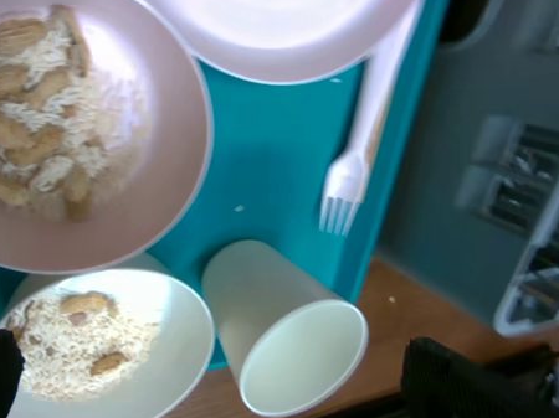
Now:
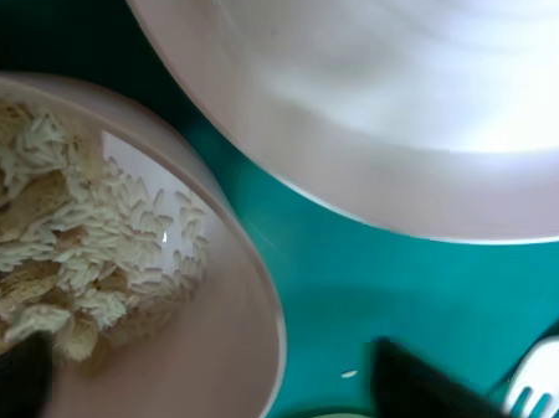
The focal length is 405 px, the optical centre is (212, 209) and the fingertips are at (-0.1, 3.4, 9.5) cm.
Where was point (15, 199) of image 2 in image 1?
[38, 82]
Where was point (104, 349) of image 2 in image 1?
[91, 198]
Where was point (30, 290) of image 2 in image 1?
[50, 144]
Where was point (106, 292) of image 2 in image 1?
[93, 146]
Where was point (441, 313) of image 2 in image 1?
[279, 155]
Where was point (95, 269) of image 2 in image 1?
[84, 134]
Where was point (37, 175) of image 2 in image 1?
[50, 68]
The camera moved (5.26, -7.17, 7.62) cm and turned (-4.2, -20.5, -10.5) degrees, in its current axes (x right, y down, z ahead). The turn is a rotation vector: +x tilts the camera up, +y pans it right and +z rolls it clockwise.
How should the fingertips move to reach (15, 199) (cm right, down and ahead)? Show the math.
Same point in image 1: (38, 82)
Lens distortion: small
Without the rotation = (38, 82) rotated by (4.2, 20.5, 10.5) degrees = (216, 43)
Parallax in x = 216 - 15 = 201 px
Pixels from centre = 216 - 212 = 4 px
Depth = (focal length × move right - pixels from centre × move ahead) / parallax = (405 × 5.26 - 4 × 7.62) / 201 = (2130.3 - 30.48) / 201 = 2099.82 / 201 = 10.4 cm
Right of the camera = (x - centre x) × depth / focal length = (15 - 212) × 10.4 / 405 = -5.1 cm
Down from the camera = (y - centre y) × depth / focal length = (199 - 209) × 10.4 / 405 = -0.3 cm
From the fingertips = (right, down, depth) - fingertips = (-5.1, -0.3, 10.4) - (-0.1, 3.4, 9.5) = (-5.0, -3.7, 0.9) cm
If I closed now, would that point be between the fingertips? no
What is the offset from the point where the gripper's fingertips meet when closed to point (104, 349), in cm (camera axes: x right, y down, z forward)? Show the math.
Same point in image 1: (91, 198)
Lens distortion: small
Without the rotation = (91, 198) rotated by (4.2, 20.5, 10.5) degrees = (245, 161)
Parallax in y = 161 - 349 = -188 px
Pixels from centre = 161 - 209 = -48 px
Depth = (focal length × move down - pixels from centre × move ahead) / parallax = (405 × (-7.17) - (-48) × 7.62) / (-188) = (-2903.85 - (-365.76)) / (-188) = -2538.09 / (-188) = 13.5 cm
Right of the camera = (x - centre x) × depth / focal length = (104 - 212) × 13.5 / 405 = -3.6 cm
Down from the camera = (y - centre y) × depth / focal length = (349 - 209) × 13.5 / 405 = 4.7 cm
From the fingertips = (right, down, depth) - fingertips = (-3.6, 4.7, 13.5) - (-0.1, 3.4, 9.5) = (-3.5, 1.3, 4.0) cm
If I closed now, would that point be between the fingertips? no
